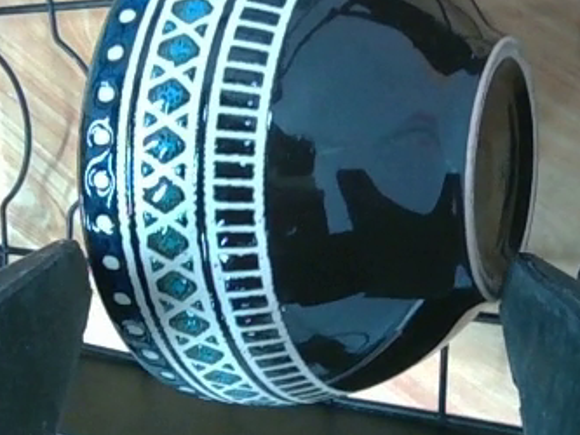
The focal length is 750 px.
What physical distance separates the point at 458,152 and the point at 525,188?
0.124 feet

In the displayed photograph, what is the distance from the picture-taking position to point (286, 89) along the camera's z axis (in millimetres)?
119

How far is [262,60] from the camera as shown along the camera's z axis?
4.70 inches

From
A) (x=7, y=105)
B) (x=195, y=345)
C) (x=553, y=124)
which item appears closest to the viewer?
(x=195, y=345)

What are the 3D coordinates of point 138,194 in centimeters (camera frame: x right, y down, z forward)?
(-2.5, -0.4, 12.4)

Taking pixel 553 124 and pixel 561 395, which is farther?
pixel 553 124

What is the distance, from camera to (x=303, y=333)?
129mm

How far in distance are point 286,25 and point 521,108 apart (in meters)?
0.06

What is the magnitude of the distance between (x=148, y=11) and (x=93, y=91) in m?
0.02

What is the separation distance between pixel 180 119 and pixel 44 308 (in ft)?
0.13

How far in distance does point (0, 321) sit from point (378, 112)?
0.07 meters

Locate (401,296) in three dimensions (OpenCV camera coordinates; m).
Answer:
(0.019, 0.013, 0.129)

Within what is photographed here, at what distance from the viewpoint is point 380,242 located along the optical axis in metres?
0.12

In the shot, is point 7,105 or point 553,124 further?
point 7,105

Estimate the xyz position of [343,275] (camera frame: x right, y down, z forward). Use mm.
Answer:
(9, 9, 125)

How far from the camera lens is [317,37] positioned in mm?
121

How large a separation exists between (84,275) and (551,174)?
0.13 metres

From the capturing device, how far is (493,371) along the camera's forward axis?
21.1 centimetres

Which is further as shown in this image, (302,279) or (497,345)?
(497,345)

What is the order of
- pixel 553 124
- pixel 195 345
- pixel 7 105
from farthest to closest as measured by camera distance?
pixel 7 105 > pixel 553 124 > pixel 195 345

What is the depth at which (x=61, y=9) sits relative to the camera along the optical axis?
0.27 metres

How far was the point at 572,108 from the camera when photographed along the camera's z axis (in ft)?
0.65

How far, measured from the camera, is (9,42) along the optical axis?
0.30 m
